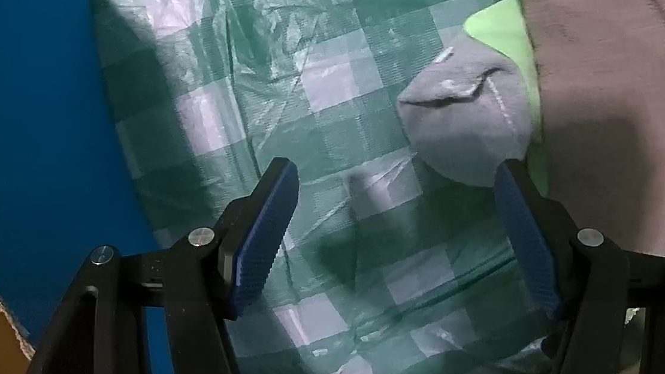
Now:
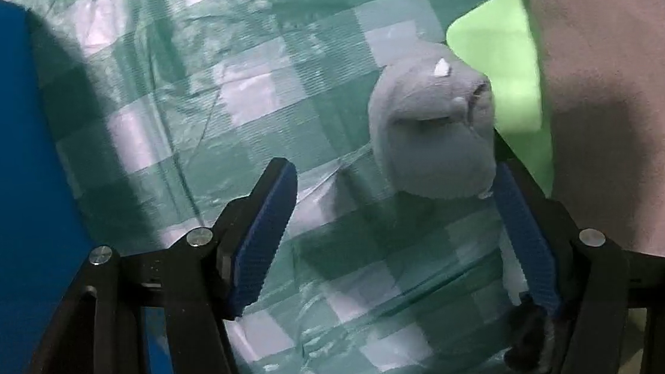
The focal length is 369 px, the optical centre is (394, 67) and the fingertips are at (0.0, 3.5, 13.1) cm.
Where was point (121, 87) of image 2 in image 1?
[196, 70]
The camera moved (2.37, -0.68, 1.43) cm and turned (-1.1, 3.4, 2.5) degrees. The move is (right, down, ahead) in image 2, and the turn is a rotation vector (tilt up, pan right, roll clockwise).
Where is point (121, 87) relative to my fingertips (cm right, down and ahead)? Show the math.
Match in image 1: (196, 70)
Lens distortion: too large to triangulate
Estimated depth ≈ 13.7 cm
Right of the camera ≈ -12.7 cm
Down from the camera ≈ 0.9 cm
Offset = (right, down, depth) - fingertips = (-12.7, 0.9, 13.7) - (0.0, 3.5, 13.1) = (-12.7, -2.6, 0.6) cm
Between the fingers? no
